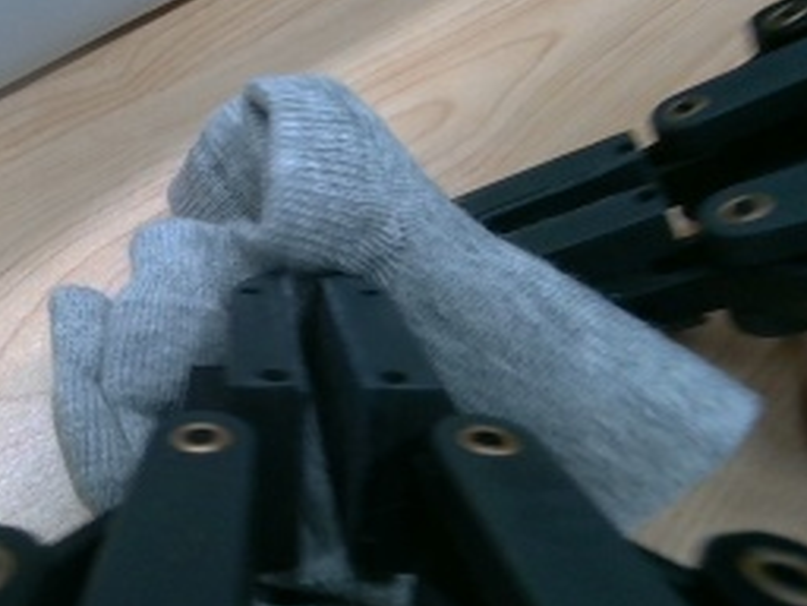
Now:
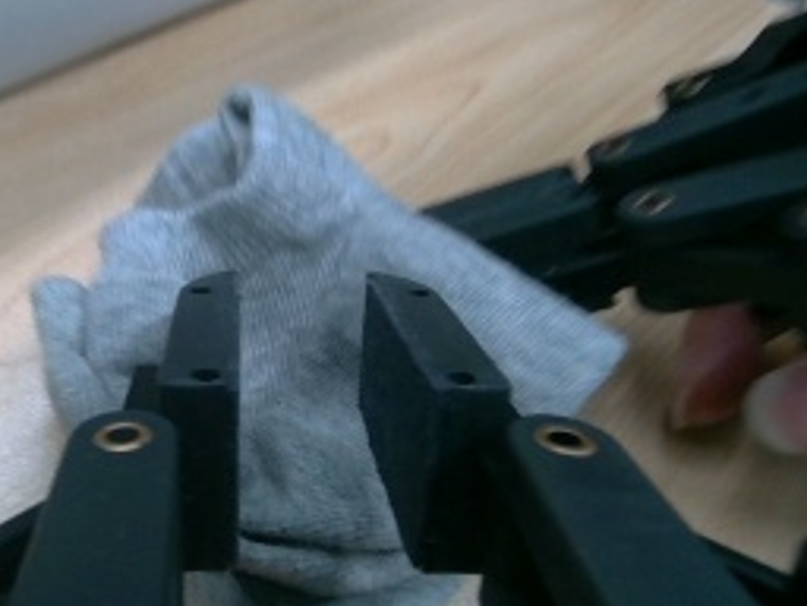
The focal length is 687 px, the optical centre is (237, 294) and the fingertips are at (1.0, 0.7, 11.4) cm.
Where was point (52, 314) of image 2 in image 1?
[70, 330]
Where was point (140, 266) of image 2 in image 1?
[173, 286]
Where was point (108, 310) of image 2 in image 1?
[132, 335]
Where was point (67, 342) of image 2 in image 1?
[82, 367]
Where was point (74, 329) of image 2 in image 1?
[91, 351]
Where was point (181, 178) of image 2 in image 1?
[214, 170]
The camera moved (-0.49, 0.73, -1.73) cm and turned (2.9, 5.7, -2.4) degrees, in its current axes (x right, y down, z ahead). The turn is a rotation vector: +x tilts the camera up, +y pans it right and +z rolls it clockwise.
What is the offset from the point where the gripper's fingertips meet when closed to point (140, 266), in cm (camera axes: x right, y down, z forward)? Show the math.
In image 1: (173, 286)
Lens distortion: small
With the camera's turn undone = (173, 286) rotated by (-2.9, -5.7, 2.4) degrees = (103, 317)
Disparity in y = 317 - 266 = 51 px
Pixels from centre = 317 - 294 = 23 px
Depth = (focal length * move down - pixels from centre * move ahead) / disparity = (687 * 0.73 - 23 * (-1.73)) / 51 = (501.51 - (-39.79)) / 51 = 541.3 / 51 = 10.6 cm
Right of the camera = (x - centre x) * depth / focal length = (140 - 237) * 10.6 / 687 = -1.5 cm
Down from the camera = (y - centre y) * depth / focal length = (266 - 294) * 10.6 / 687 = -0.4 cm
From the fingertips = (right, down, depth) - fingertips = (-1.5, -0.4, 10.6) - (1.0, 0.7, 11.4) = (-2.5, -1.1, -0.8) cm
Between the fingers? maybe
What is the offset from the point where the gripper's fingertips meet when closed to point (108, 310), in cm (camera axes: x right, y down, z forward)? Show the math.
In image 1: (132, 335)
Lens distortion: small
With the camera's turn undone = (132, 335) rotated by (-2.9, -5.7, 2.4) degrees = (58, 365)
Disparity in y = 365 - 310 = 55 px
Pixels from centre = 365 - 294 = 71 px
Depth = (focal length * move down - pixels from centre * move ahead) / disparity = (687 * 0.73 - 71 * (-1.73)) / 55 = (501.51 - (-122.83)) / 55 = 624.34 / 55 = 11.4 cm
Right of the camera = (x - centre x) * depth / focal length = (108 - 237) * 11.4 / 687 = -2.1 cm
Down from the camera = (y - centre y) * depth / focal length = (310 - 294) * 11.4 / 687 = 0.3 cm
From the fingertips = (right, down, depth) - fingertips = (-2.1, 0.3, 11.4) - (1.0, 0.7, 11.4) = (-3.1, -0.4, 0.0) cm
Between the fingers? maybe
